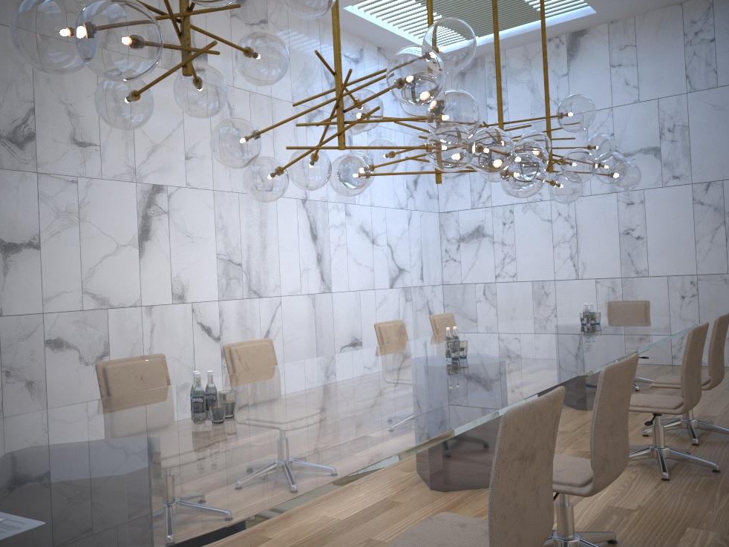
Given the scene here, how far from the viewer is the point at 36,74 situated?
5866 millimetres

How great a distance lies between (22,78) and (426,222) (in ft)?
22.1

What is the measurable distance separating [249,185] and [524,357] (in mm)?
2138

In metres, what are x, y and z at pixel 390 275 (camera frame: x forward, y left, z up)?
(10.17, -0.41, -0.03)

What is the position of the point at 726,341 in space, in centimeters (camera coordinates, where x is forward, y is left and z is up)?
(883, -484, -91)

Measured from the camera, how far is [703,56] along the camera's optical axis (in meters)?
8.91

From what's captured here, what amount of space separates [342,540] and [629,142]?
7.86 m

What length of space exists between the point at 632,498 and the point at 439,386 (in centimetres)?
157

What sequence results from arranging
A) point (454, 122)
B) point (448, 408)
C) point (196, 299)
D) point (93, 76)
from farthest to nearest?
point (196, 299) > point (93, 76) > point (454, 122) > point (448, 408)

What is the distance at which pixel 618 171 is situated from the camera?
5617mm

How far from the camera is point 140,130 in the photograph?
22.0ft

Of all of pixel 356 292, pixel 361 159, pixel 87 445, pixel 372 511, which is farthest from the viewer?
pixel 356 292

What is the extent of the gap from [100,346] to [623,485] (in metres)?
4.67

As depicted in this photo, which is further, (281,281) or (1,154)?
(281,281)

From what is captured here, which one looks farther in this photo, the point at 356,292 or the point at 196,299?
the point at 356,292

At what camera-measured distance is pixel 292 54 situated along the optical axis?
8.60 m

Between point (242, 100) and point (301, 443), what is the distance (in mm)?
6216

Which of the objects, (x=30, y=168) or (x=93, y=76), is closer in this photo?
(x=30, y=168)

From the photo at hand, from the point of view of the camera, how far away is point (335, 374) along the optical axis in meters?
4.07

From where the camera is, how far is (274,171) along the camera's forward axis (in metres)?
3.94

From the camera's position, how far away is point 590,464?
3.22m

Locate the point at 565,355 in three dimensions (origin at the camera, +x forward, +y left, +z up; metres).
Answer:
(4.46, -1.36, -0.55)

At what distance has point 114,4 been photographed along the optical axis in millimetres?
2117
